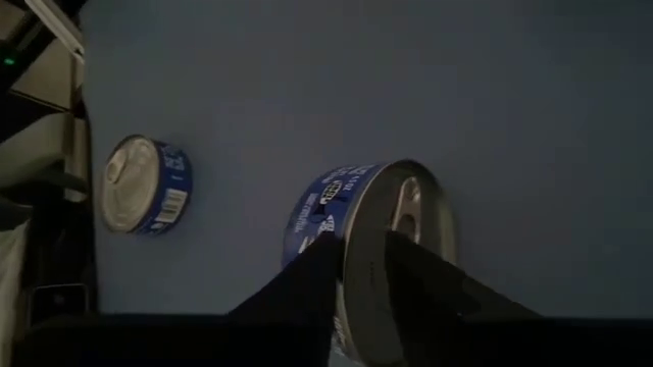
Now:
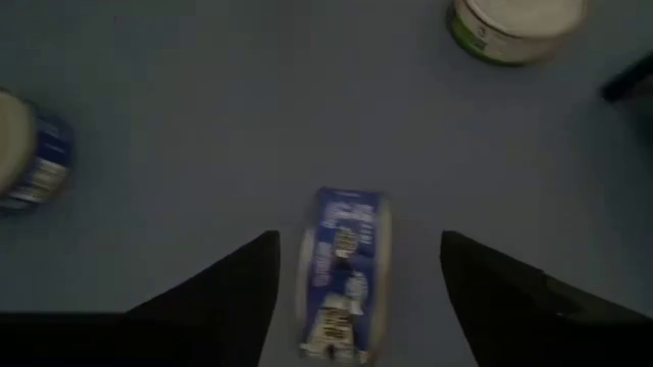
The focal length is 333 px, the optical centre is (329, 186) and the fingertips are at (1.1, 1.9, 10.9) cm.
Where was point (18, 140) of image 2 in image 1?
[153, 179]
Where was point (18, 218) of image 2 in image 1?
[159, 235]
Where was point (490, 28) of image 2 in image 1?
out of view
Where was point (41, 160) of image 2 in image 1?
[169, 190]
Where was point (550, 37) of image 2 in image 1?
out of view
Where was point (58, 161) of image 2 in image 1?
[180, 187]
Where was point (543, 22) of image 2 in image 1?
out of view
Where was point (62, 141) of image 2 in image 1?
[182, 170]
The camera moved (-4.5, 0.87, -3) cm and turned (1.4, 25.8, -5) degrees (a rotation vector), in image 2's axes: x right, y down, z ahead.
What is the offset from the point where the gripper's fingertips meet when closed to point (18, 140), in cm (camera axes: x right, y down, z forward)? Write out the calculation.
In image 1: (153, 179)
Lens distortion: small
With the camera's turn undone = (153, 179) rotated by (-1.4, -25.8, 5) degrees = (-121, 154)
Disparity in x = -121 − 18 = -139 px
Pixels from centre = -121 − 329 = -450 px
Depth = (focal length × move right − pixels from centre × move ahead) ÷ disparity = (333 × (-4.5) − (-450) × (-3)) ÷ (-139) = (-1498.5 − 1350) ÷ (-139) = -2848.5 ÷ (-139) = 20.5 cm
Right of the camera ≈ -19.4 cm
Down from the camera ≈ -2.9 cm
From the fingertips = (right, down, depth) − fingertips = (-19.4, -2.9, 20.5) − (1.1, 1.9, 10.9) = (-20.5, -4.8, 9.6) cm
Is that point where the fingertips would close? no
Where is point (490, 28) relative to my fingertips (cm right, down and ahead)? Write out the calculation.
In image 1: out of view, so can't triangulate
Depth by eye ≈ 21.4 cm
Right of the camera ≈ 10.4 cm
Down from the camera ≈ -10.3 cm
From the fingertips = (right, down, depth) − fingertips = (10.4, -10.3, 21.4) − (1.1, 1.9, 10.9) = (9.3, -12.2, 10.5) cm
Is that point where the fingertips would close? no
